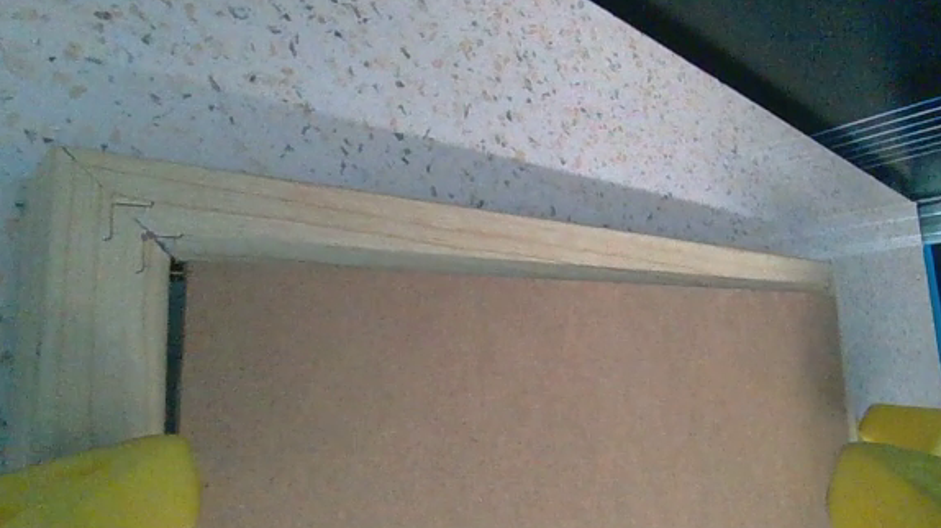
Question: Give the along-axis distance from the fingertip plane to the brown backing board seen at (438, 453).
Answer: 4.6 cm

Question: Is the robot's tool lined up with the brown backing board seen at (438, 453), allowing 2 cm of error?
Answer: nope

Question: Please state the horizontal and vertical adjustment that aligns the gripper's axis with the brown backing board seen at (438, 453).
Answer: 1.7 cm left; 4.3 cm down

